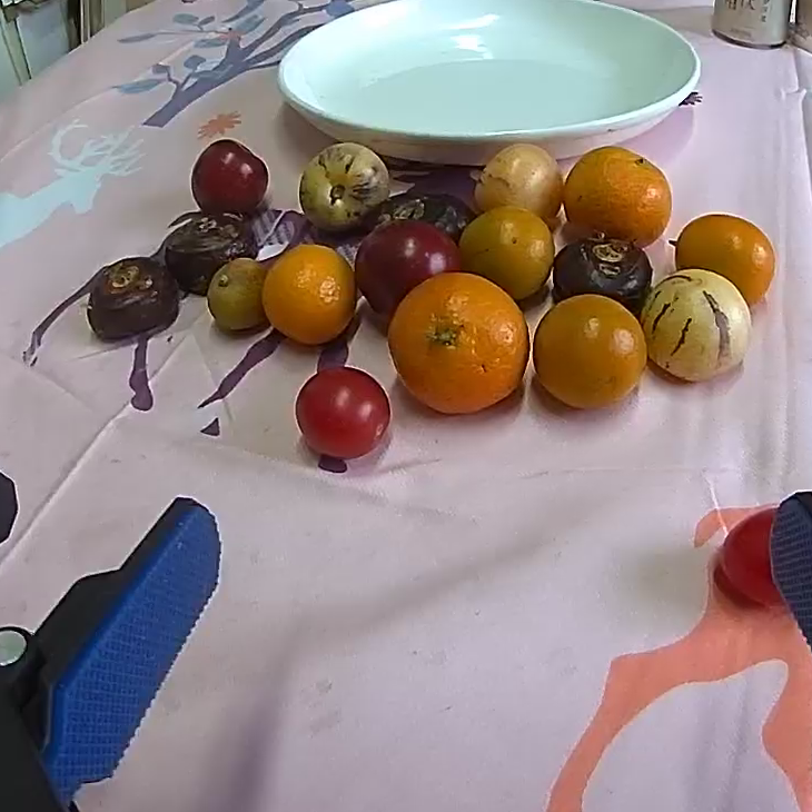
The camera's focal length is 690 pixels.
width of the small red tomato at column 343, row 406 in scene (mm) = 30
line length the small red tomato at column 343, row 406 to the orange at column 454, row 330 (mm) = 41
the orange at column 454, row 330 measured width (mm) = 43
depth order the orange at column 454, row 330 vs the white plate - farther = white plate
